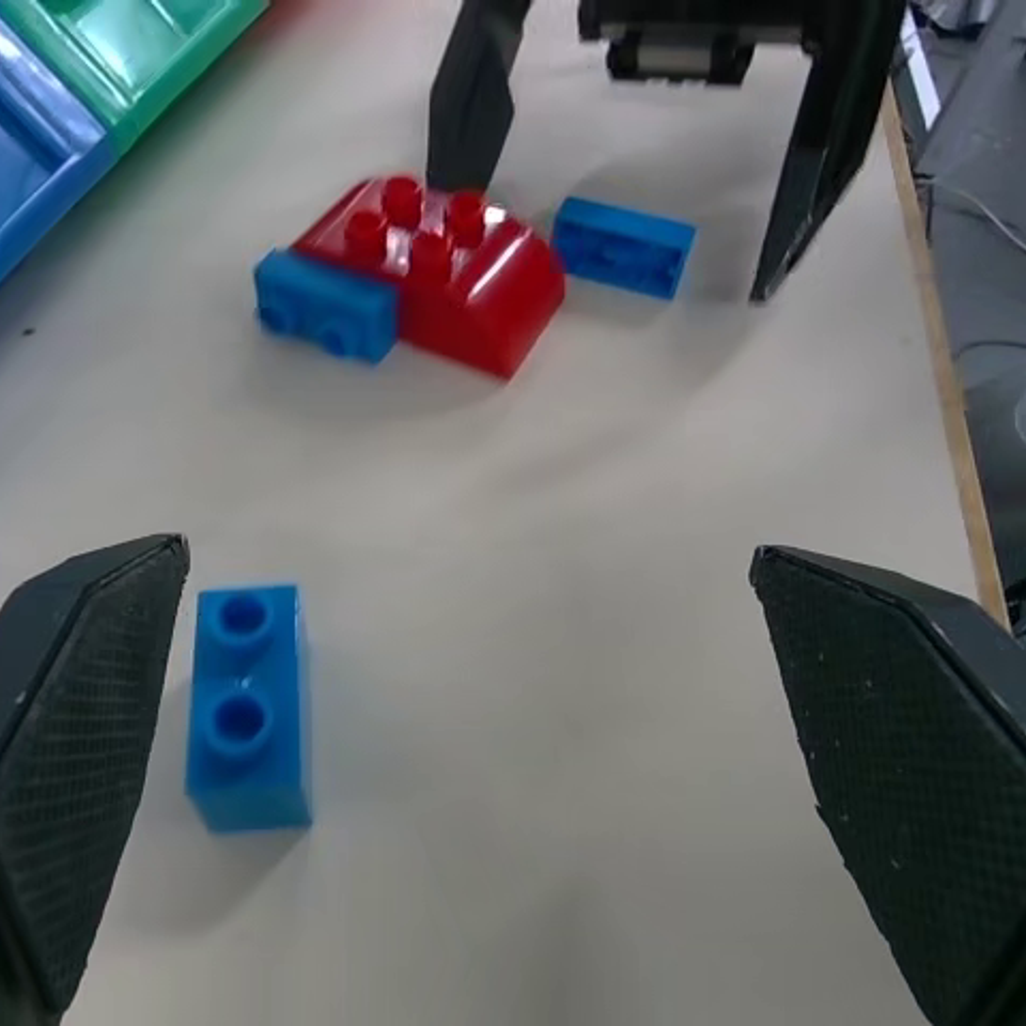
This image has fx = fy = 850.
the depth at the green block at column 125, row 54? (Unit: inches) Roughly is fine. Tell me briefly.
Looking through the camera, the green block at column 125, row 54 is about 8 inches away.
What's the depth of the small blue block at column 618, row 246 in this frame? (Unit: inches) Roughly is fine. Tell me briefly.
The small blue block at column 618, row 246 lies at roughly 8 inches from the camera.
